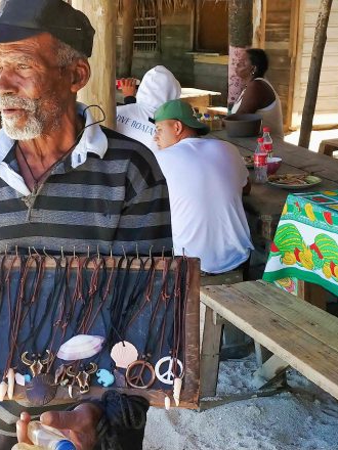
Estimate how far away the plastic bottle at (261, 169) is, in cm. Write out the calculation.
Edge pixels: (260, 152), (261, 183)
Physical size ~ 18.3 cm
Apparent size = sqrt((261 - 260)**2 + (183 - 152)**2) = 31 px
Focal length ~ 740 px
Depth = focal length * physical size / apparent size = 740 * 18.3 / 31 = 436.8 cm
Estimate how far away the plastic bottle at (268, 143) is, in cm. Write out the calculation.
Edge pixels: (266, 126), (269, 157)
Physical size ~ 19.2 cm
Apparent size = sqrt((269 - 266)**2 + (157 - 126)**2) = 31 px
Depth = focal length * physical size / apparent size = 740 * 19.2 / 31 = 458.3 cm
